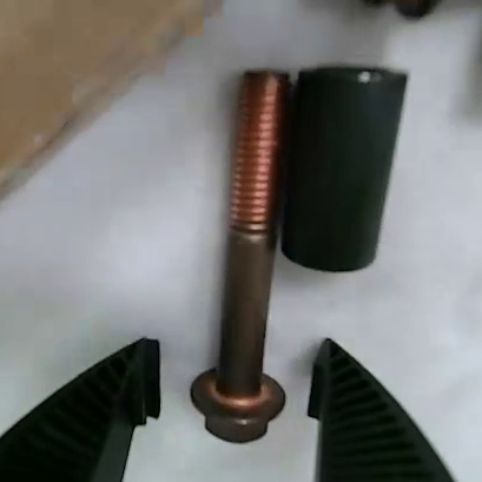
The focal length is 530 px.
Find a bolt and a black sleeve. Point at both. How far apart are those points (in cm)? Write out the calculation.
Bolt: at (244, 295), depth ≈ 12.1 cm
Black sleeve: at (344, 164), depth ≈ 10.3 cm
Gap across the image ≈ 3.1 cm
Depth gap = 12.1 - 10.3 = 1.8 cm
Total distance = √(gap across the image² + depth gap²) = √(3.1² + 1.8²) = 3.6 cm
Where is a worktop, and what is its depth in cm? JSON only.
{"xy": [468, 295], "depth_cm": 12.7}
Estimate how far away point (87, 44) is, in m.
0.108
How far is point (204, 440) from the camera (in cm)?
14.5
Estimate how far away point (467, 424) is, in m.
0.142
